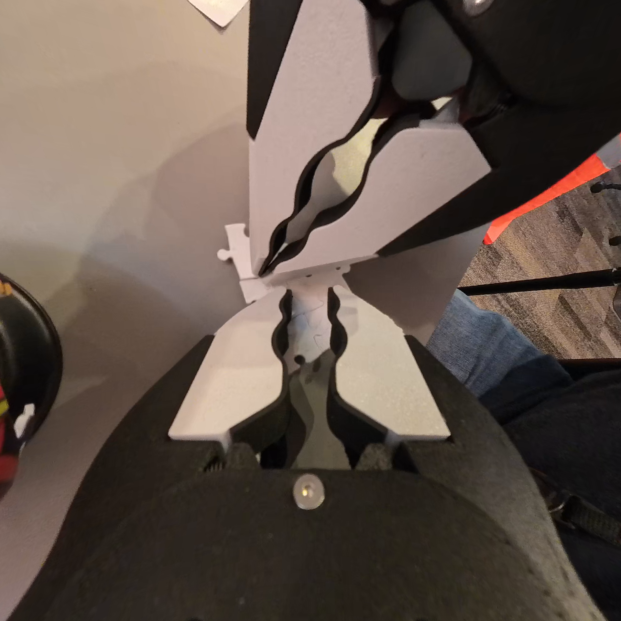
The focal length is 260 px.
nearest to cam (pixel <126, 386>|pixel <495, 175>) ... pixel <495, 175>
pixel <338, 195> depth value ... 16.6 cm
sensor-to-pixel <404, 44> distance ... 7.3 cm
pixel <179, 397> camera distance ... 7.1 cm
